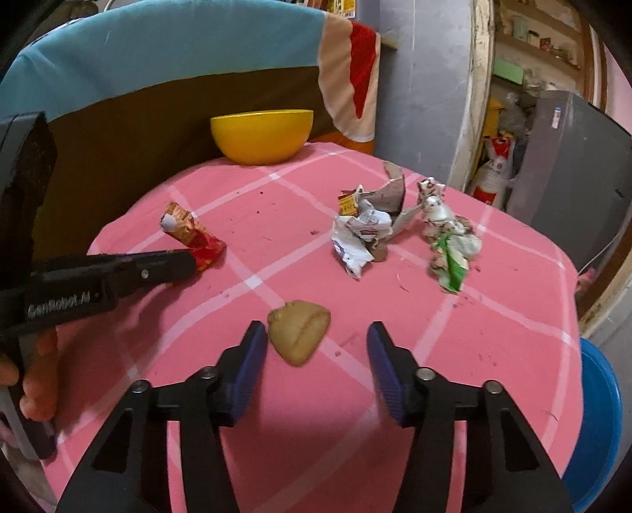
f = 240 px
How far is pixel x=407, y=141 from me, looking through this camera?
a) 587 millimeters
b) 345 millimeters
a
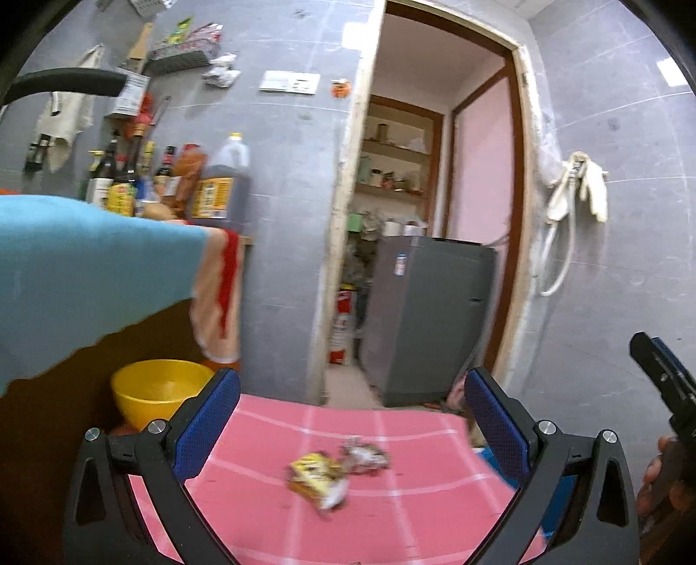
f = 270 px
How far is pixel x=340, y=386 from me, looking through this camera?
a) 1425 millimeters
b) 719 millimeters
a
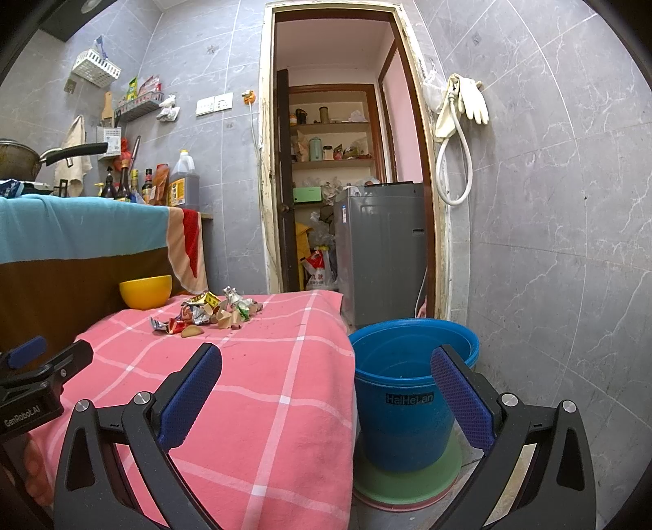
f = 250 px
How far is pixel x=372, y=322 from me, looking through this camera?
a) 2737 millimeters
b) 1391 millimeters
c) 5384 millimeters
b
